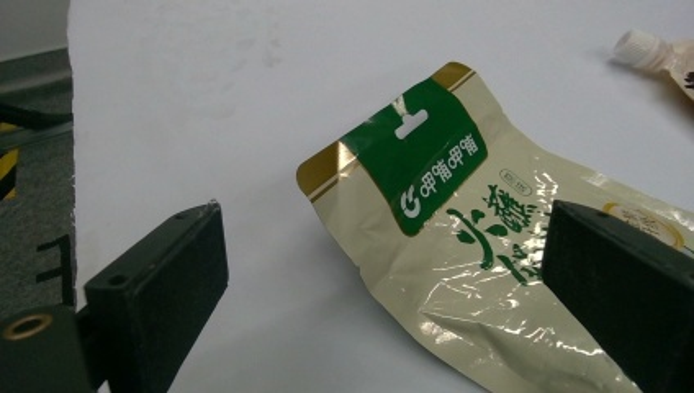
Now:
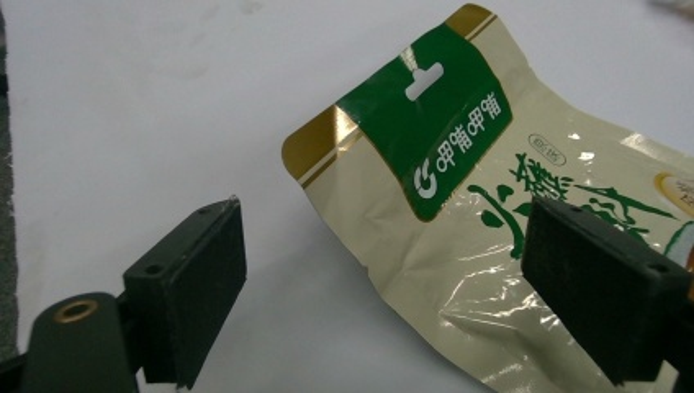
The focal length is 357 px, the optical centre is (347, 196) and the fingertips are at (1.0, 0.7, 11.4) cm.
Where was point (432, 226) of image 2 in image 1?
[415, 240]
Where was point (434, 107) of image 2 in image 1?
[420, 144]
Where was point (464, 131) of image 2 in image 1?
[444, 165]
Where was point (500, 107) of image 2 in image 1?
[476, 146]
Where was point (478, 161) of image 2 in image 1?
[456, 189]
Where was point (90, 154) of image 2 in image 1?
[138, 177]
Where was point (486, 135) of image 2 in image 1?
[464, 168]
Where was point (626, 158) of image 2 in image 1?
[582, 190]
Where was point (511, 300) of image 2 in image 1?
[480, 302]
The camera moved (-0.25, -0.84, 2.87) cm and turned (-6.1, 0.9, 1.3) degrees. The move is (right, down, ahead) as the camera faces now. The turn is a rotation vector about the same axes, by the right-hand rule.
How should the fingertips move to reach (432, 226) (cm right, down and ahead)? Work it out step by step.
Match in image 1: (415, 240)
Lens distortion: small
Corrected for the turn = (415, 240) rotated by (6.1, -0.9, -1.3) degrees = (409, 200)
Shift in y = 200 - 226 = -26 px
Pixels from centre = 200 - 196 = 4 px
Depth = (focal length × move down - pixels from centre × move ahead) / shift = (357 × (-0.84) - 4 × 2.87) / (-26) = (-299.88 - 11.48) / (-26) = -311.36 / (-26) = 12.0 cm
Right of the camera = (x - centre x) × depth / focal length = (432 - 347) × 12.0 / 357 = 2.9 cm
Down from the camera = (y - centre y) × depth / focal length = (226 - 196) × 12.0 / 357 = 1.0 cm
Offset = (right, down, depth) - fingertips = (2.9, 1.0, 12.0) - (1.0, 0.7, 11.4) = (1.9, 0.3, 0.6) cm
Between the fingers? maybe
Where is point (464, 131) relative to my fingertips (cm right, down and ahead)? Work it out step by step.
Match in image 1: (444, 165)
Lens distortion: small
Corrected for the turn = (444, 165) rotated by (6.1, -0.9, -1.3) degrees = (438, 124)
Shift in x = 438 - 464 = -26 px
Pixels from centre = 438 - 347 = 91 px
Depth = (focal length × move right - pixels from centre × move ahead) / shift = (357 × (-0.25) - 91 × 2.87) / (-26) = (-89.25 - 261.17) / (-26) = -350.42 / (-26) = 13.5 cm
Right of the camera = (x - centre x) × depth / focal length = (464 - 347) × 13.5 / 357 = 4.4 cm
Down from the camera = (y - centre y) × depth / focal length = (131 - 196) × 13.5 / 357 = -2.5 cm
Offset = (right, down, depth) - fingertips = (4.4, -2.5, 13.5) - (1.0, 0.7, 11.4) = (3.4, -3.2, 2.1) cm
Between the fingers? no
